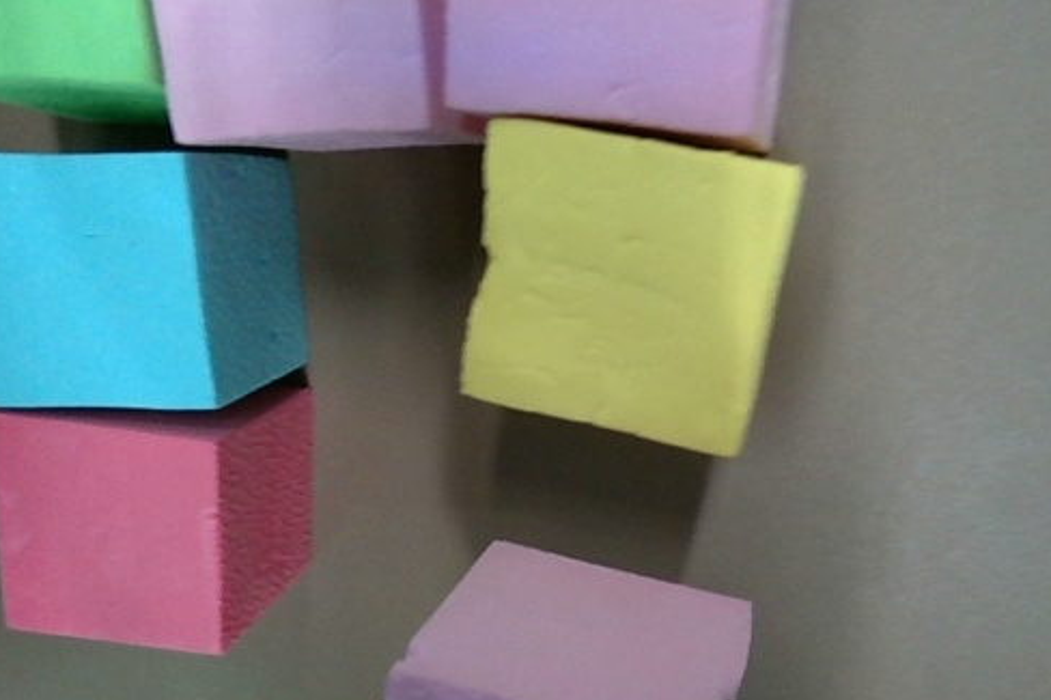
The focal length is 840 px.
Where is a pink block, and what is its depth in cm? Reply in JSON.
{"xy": [151, 530], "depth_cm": 20.7}
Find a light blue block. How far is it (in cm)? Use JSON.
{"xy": [115, 278], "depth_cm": 18.8}
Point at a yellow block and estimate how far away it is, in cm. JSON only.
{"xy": [621, 315], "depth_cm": 17.0}
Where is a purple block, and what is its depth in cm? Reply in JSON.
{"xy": [300, 37], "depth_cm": 16.7}
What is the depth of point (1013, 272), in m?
0.204
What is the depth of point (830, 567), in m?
0.236
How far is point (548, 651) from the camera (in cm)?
14.4
